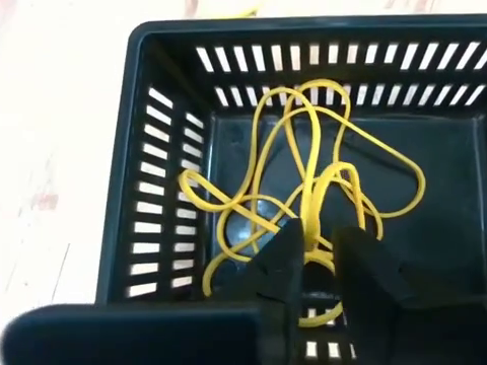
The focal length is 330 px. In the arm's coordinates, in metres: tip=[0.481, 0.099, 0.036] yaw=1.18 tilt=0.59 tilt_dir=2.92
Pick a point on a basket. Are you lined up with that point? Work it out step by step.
Basket: at (480, 90)
Going straight down, the gripper lands at: (326, 240)
Offset right in the picture ~ 0.066 m
Offset up in the picture ~ 0.061 m
Picture right, in the arm's axes = (cos(yaw), sin(yaw)) = (cos(1.18), sin(1.18)) = (0.381, 0.925)
Picture up, in the arm's axes = (-sin(yaw), cos(yaw)) = (-0.925, 0.381)
Move = offset right * picture right + offset up * picture up = 0.066 * (0.381, 0.925) + 0.061 * (-0.925, 0.381) = (-0.031, 0.084) m
Goal = tip + move = (0.481, 0.099) + (-0.031, 0.084) = (0.450, 0.183) m
Length of the move = sqrt((-0.031)**2 + 0.084**2) = 0.090 m
Lined up (within 0.02 m)? 0.090 >= 0.02, so no
